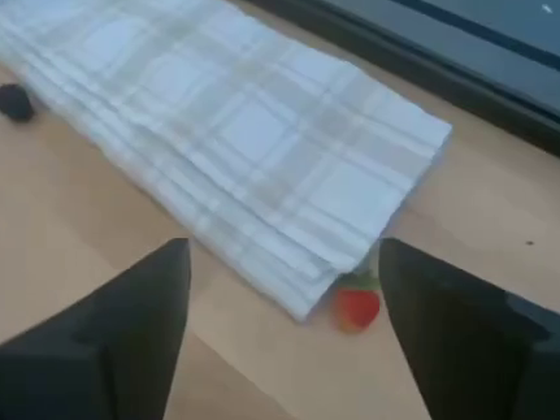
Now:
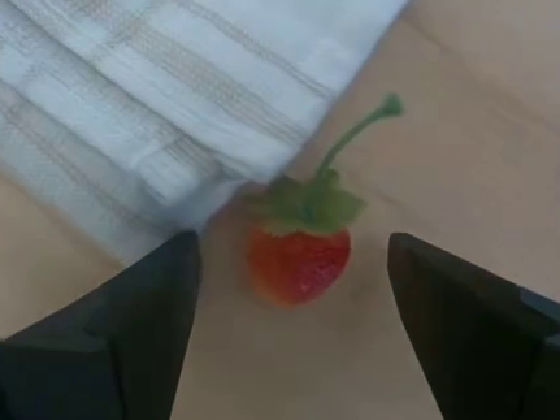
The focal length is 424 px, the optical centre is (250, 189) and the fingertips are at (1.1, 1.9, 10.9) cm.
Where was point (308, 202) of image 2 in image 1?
[362, 280]
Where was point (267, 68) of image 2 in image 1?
[346, 229]
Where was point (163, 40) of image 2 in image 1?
[304, 220]
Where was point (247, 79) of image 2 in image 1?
[339, 234]
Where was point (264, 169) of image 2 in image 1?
[348, 268]
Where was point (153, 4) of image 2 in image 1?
[299, 206]
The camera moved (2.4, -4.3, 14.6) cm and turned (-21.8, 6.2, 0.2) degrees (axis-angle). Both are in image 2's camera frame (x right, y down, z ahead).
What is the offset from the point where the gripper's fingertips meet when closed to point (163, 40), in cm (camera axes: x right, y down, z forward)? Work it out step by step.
Match in image 1: (304, 220)
Lens distortion: small
With the camera's turn undone = (304, 220) rotated by (21.8, -6.2, -0.2) degrees = (259, 54)
Shift in x = 259 - 163 = 96 px
Pixels from centre = 259 - 250 = 9 px
Depth = (focal length * move right - pixels from centre * move ahead) / shift = (424 * 2.4 - 9 * 14.6) / 96 = (1017.6 - 131.4) / 96 = 886.2 / 96 = 9.2 cm
Right of the camera = (x - centre x) * depth / focal length = (163 - 250) * 9.2 / 424 = -1.9 cm
Down from the camera = (y - centre y) * depth / focal length = (40 - 189) * 9.2 / 424 = -3.2 cm
Offset = (right, down, depth) - fingertips = (-1.9, -3.2, 9.2) - (1.1, 1.9, 10.9) = (-3.0, -5.1, -1.7) cm
Would closing now pinch that exact spot? no
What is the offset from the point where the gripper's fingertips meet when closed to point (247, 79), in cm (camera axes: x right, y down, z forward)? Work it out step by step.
Match in image 1: (339, 234)
Lens distortion: small
With the camera's turn undone = (339, 234) rotated by (21.8, -6.2, -0.2) degrees = (293, 70)
Shift in x = 293 - 247 = 46 px
Pixels from centre = 293 - 250 = 43 px
Depth = (focal length * move right - pixels from centre * move ahead) / shift = (424 * 2.4 - 43 * 14.6) / 46 = (1017.6 - 627.8) / 46 = 389.8 / 46 = 8.5 cm
Right of the camera = (x - centre x) * depth / focal length = (247 - 250) * 8.5 / 424 = -0.1 cm
Down from the camera = (y - centre y) * depth / focal length = (79 - 189) * 8.5 / 424 = -2.2 cm
Offset = (right, down, depth) - fingertips = (-0.1, -2.2, 8.5) - (1.1, 1.9, 10.9) = (-1.2, -4.1, -2.4) cm
Would closing now pinch that exact spot? no
